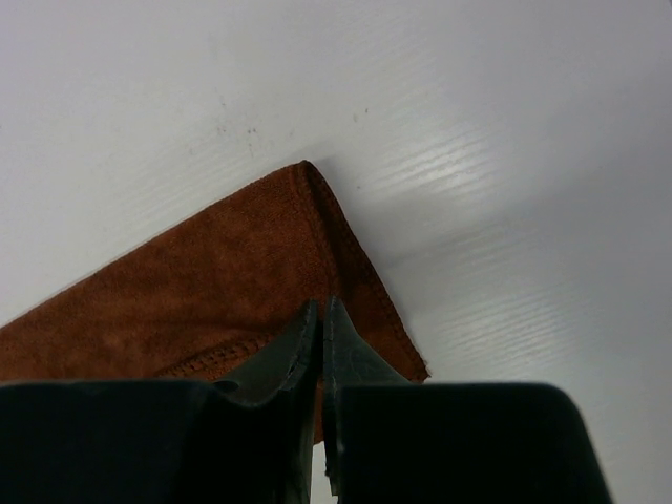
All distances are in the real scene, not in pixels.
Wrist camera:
Euclidean distance the point at (285, 260) to the point at (15, 109) ... 187 mm
larger camera distance the point at (594, 432) or the point at (15, 109) ... The point at (15, 109)
straight-line distance the point at (268, 38) to the point at (298, 177) ... 75 mm
the point at (285, 260) depth from viewpoint ... 216 mm
viewer distance to the point at (298, 177) ... 207 mm
the point at (268, 38) z-depth ... 212 mm
depth to the point at (429, 289) ... 211 mm
